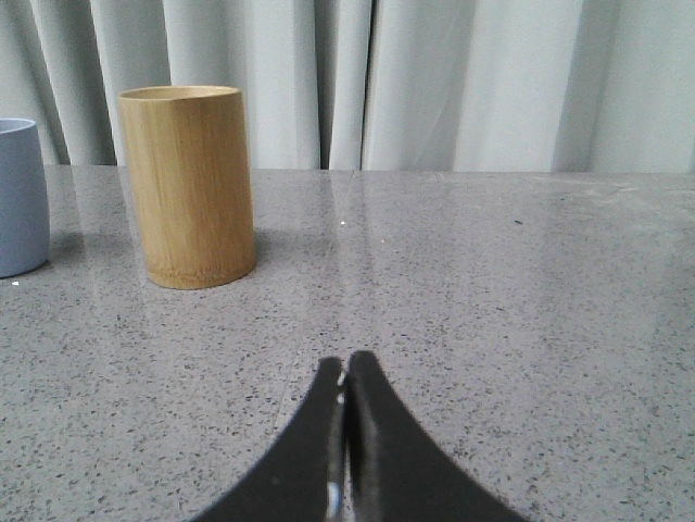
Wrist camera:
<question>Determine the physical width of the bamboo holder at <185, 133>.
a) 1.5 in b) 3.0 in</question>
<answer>b</answer>
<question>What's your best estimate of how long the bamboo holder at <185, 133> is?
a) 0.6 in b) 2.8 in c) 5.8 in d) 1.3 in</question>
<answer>c</answer>
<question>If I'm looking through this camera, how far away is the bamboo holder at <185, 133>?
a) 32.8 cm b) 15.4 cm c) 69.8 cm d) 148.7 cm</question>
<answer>a</answer>
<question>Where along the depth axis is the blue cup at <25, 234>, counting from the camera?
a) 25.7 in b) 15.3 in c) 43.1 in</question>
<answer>b</answer>
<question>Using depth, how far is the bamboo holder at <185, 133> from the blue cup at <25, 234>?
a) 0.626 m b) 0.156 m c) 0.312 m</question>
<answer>b</answer>
